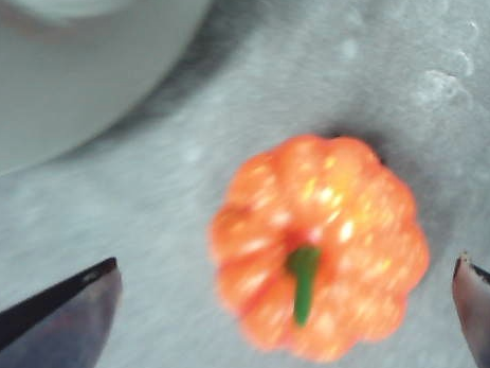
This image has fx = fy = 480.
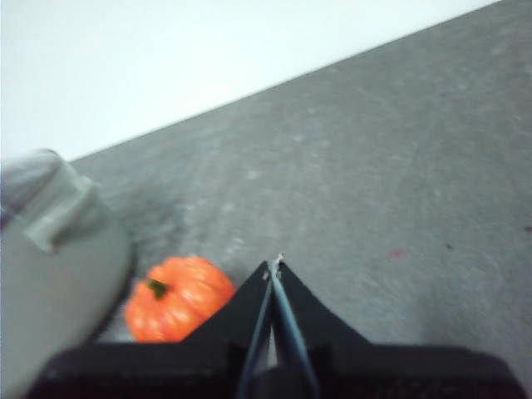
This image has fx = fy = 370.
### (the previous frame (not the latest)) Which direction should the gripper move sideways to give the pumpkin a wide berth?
Left.

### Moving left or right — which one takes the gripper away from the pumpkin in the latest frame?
Right.

